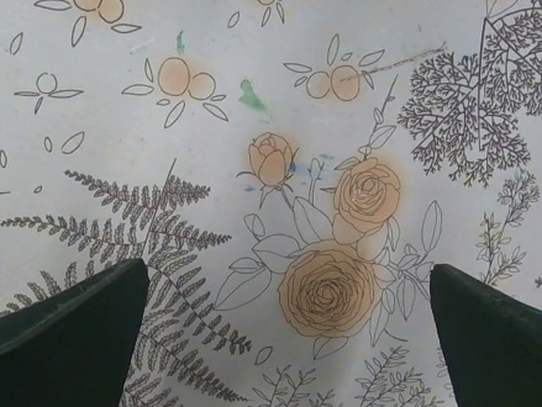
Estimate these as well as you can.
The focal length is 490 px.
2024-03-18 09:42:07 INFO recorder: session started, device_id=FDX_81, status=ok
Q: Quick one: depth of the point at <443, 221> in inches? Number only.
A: 7.5
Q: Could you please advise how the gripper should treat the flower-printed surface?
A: Please keep the fingertips from pressing or dragging on it, as the flowers are only a flat print and can't be picked up.
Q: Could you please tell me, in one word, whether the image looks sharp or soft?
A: Soft
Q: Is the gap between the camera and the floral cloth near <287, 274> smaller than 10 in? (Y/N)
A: Y.
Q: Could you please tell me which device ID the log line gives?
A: It is FDX_81.
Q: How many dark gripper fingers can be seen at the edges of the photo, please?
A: There are two dark gripper fingers in view.
